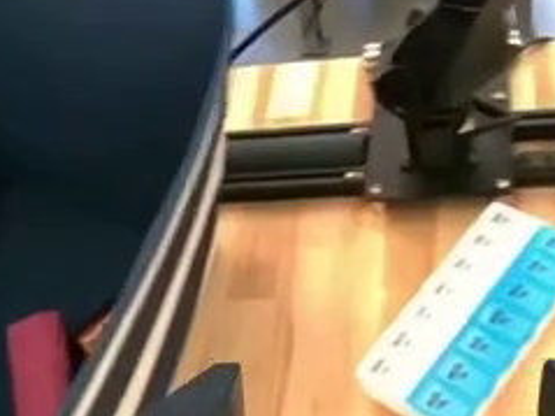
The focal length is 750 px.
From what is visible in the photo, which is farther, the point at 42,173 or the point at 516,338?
the point at 42,173

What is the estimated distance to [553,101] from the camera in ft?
2.291

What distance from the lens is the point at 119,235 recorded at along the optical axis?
697 mm

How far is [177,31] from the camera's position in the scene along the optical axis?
1.726ft

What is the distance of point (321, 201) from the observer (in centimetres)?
70.1

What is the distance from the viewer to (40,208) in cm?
70.9

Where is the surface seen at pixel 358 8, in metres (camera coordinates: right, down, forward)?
(0.241, -0.576, 2.220)

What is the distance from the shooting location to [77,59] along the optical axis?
0.574 m

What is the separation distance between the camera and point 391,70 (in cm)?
60.1

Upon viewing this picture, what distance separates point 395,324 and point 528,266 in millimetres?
111

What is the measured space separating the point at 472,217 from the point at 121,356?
39.0 cm

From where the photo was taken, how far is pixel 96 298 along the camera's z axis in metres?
0.657

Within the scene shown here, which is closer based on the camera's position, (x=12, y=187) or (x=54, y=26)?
(x=54, y=26)

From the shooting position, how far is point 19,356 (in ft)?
1.964

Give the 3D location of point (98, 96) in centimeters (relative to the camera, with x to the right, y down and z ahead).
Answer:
(-13.5, -8.4, 59.4)

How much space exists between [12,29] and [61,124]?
87 millimetres

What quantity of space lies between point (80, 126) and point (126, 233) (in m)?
0.116

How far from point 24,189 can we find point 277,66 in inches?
11.71

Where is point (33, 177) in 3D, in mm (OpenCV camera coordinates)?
(-219, -26, 700)

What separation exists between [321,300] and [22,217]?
11.37 inches
